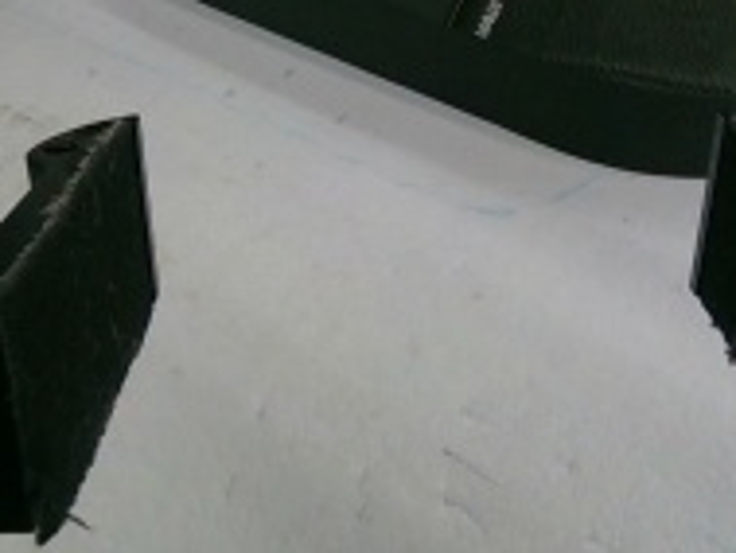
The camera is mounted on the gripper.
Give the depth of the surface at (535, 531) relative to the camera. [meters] approx. 0.176 m
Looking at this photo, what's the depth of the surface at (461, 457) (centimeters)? approx. 18.6 cm
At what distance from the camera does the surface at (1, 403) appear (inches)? approx. 3.0 in
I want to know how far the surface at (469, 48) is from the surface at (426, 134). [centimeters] approx. 2.9 cm
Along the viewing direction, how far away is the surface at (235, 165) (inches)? approx. 9.6 in
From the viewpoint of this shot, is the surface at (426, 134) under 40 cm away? yes
